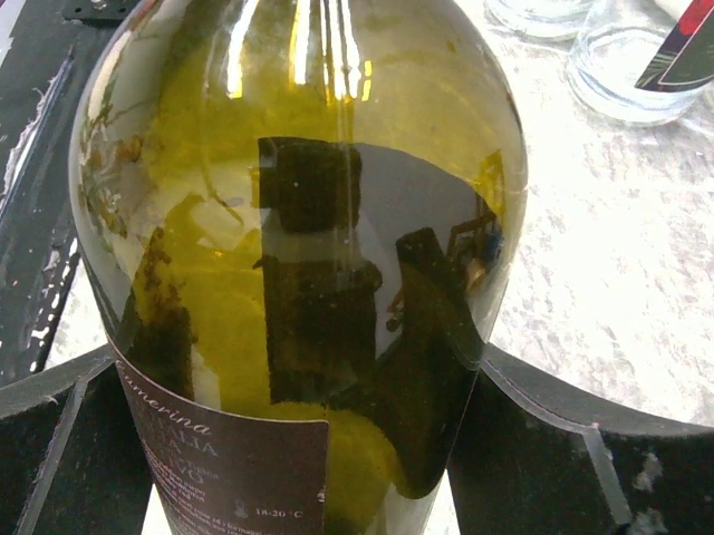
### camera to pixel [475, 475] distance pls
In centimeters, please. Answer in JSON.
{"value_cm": 10.3}

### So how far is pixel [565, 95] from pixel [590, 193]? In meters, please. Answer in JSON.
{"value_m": 0.086}

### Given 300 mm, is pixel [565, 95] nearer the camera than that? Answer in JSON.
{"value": false}

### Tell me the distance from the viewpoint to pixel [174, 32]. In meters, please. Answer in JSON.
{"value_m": 0.065}

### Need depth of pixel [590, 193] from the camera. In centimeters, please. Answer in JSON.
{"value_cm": 33.2}

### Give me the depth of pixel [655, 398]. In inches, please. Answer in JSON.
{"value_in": 10.9}

